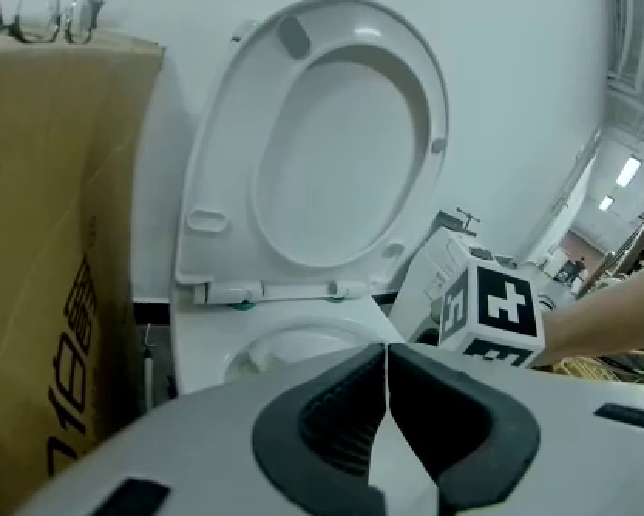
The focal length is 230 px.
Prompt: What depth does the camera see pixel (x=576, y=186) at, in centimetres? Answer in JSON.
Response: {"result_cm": 160.5}

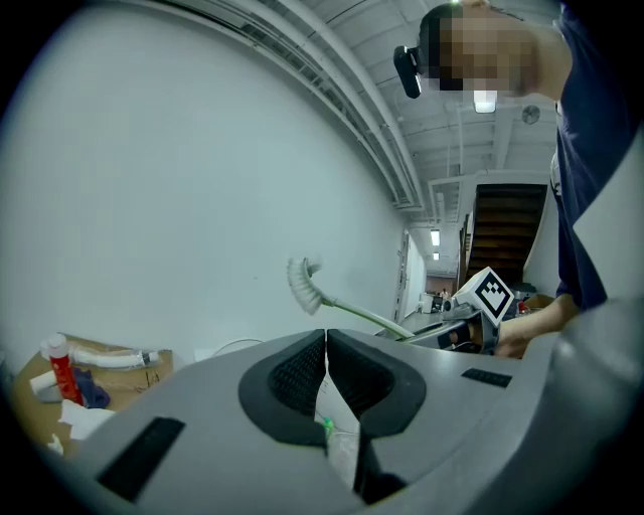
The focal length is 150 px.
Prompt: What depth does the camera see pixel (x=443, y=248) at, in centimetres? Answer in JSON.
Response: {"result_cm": 373.0}

